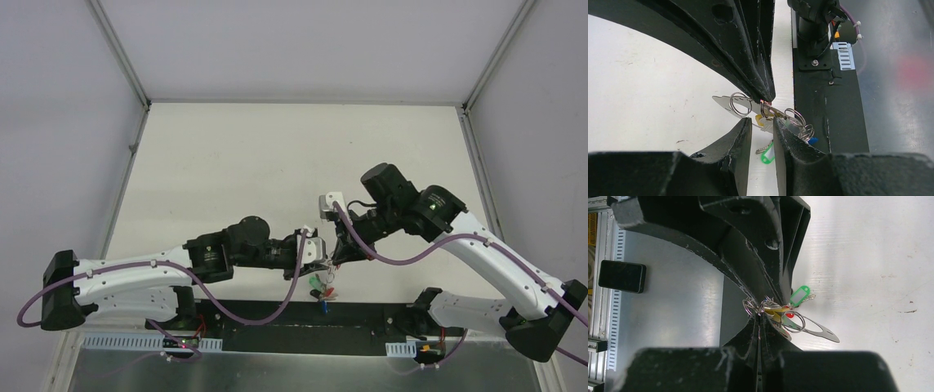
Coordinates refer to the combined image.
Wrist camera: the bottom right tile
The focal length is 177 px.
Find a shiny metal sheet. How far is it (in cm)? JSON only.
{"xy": [669, 298], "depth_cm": 45.3}
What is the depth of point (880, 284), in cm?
31.6
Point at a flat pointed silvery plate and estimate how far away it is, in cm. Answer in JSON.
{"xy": [818, 330], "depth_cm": 34.3}
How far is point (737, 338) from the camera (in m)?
0.090
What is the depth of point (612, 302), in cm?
50.6
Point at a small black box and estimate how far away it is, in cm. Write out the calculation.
Position in the image: (621, 275)
Edge pixels: (620, 290), (624, 262)
Size in the image = √((624 − 620)² + (290 − 262)²) = 28 px
Actual size ≈ 7.9 cm
Depth = focal length × actual size ÷ size in the image = 177 × 7.9 ÷ 28 = 49.9 cm
